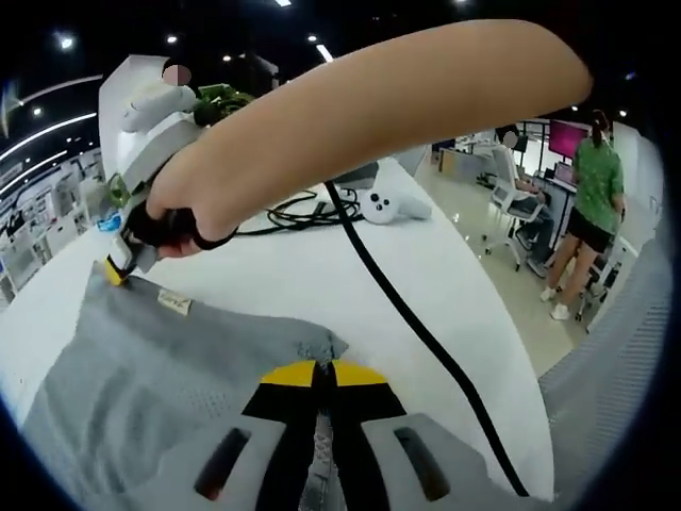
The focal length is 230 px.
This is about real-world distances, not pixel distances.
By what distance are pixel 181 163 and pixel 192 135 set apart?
34 mm

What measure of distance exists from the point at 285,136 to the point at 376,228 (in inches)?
11.76

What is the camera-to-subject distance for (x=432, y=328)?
18.6 cm

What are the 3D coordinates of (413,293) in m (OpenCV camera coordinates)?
(0.085, 0.036, 0.229)

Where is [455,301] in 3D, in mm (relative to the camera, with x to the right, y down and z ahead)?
(132, 46, 215)

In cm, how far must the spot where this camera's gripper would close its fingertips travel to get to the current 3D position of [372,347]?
6.3

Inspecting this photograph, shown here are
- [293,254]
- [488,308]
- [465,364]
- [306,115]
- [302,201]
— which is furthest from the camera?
[302,201]

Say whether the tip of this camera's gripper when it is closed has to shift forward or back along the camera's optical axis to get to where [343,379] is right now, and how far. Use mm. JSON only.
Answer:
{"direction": "back", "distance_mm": 34}

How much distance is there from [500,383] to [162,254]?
0.974 feet

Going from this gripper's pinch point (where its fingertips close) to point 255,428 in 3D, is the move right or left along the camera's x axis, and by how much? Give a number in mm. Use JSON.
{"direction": "left", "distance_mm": 22}

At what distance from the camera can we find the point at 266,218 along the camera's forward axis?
40.5 centimetres

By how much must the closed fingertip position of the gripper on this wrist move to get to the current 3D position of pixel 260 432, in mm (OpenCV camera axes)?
(-20, 3, -73)

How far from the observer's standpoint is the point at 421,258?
0.951 feet

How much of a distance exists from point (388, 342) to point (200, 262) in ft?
0.867

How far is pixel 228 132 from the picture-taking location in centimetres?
8.6

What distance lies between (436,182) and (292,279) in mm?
4993

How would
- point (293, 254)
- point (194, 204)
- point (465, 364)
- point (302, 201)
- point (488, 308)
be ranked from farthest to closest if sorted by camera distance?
point (302, 201), point (293, 254), point (488, 308), point (465, 364), point (194, 204)

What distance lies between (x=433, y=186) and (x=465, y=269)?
442.6 cm

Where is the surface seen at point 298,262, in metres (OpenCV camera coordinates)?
(-0.044, 0.004, 0.281)

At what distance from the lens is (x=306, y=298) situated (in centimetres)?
22.4

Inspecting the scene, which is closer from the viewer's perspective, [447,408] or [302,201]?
[447,408]

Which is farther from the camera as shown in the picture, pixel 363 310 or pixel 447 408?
pixel 363 310

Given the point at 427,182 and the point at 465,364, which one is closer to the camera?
the point at 465,364

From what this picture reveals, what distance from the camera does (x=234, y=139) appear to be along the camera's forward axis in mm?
86

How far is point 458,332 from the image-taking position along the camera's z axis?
17.8cm

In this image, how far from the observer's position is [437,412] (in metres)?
0.118

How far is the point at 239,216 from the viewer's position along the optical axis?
11.4 centimetres
